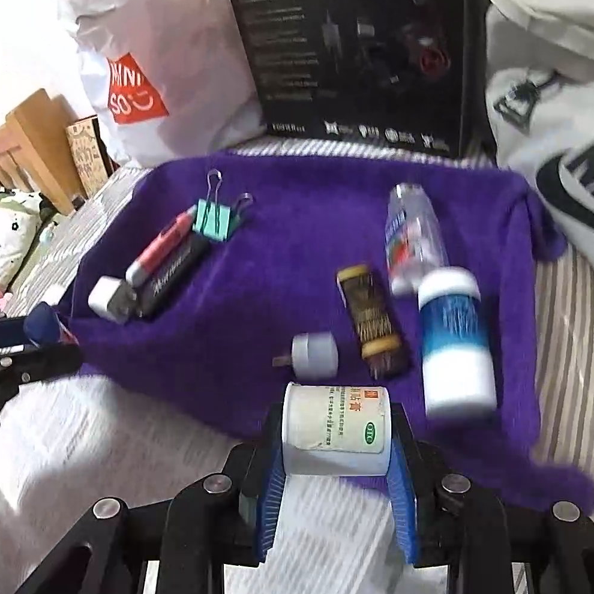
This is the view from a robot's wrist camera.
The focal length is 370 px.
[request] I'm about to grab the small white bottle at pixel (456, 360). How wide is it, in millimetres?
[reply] 34 millimetres
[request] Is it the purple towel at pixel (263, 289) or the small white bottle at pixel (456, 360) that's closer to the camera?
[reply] the small white bottle
